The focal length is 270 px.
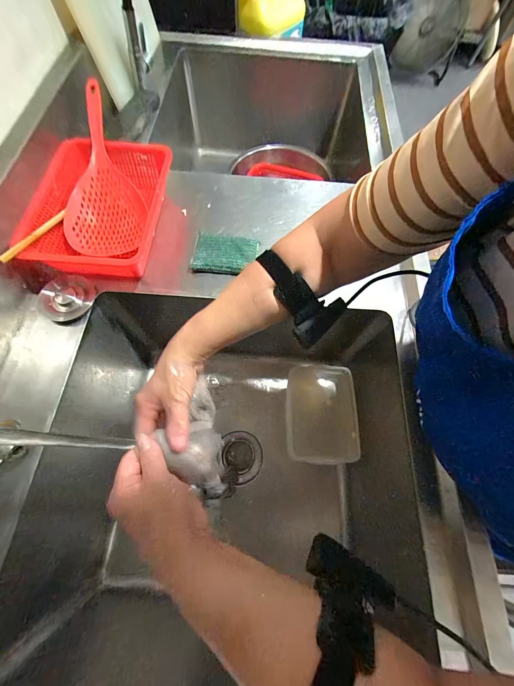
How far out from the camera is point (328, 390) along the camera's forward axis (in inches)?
23.53

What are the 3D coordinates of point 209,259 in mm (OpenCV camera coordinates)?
(-84, -147, 470)

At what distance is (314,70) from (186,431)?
3.942 ft

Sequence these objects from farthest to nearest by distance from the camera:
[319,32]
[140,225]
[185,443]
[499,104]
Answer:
[319,32] > [140,225] > [185,443] > [499,104]

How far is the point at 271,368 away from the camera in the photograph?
69.5 cm

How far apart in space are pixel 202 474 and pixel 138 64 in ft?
3.007

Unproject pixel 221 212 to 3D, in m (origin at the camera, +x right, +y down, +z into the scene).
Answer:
(-0.073, -0.266, 0.544)

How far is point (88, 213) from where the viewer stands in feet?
1.577

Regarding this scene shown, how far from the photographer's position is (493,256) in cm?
18.0

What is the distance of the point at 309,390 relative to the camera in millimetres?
612

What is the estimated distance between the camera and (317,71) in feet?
2.965

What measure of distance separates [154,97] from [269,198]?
42.5 centimetres

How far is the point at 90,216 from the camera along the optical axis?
1.582ft

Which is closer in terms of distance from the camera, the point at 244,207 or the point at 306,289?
the point at 306,289

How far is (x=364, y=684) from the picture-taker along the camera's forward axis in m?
0.164

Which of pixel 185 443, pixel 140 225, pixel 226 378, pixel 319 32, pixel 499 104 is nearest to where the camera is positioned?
pixel 499 104

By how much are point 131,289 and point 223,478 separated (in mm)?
445

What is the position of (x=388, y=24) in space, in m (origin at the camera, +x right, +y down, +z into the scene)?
(0.529, -1.278, 1.072)

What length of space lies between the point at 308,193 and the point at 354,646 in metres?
0.647

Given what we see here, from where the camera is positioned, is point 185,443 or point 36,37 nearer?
point 185,443

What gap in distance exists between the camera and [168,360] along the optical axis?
0.993ft

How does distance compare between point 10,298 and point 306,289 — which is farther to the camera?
point 10,298
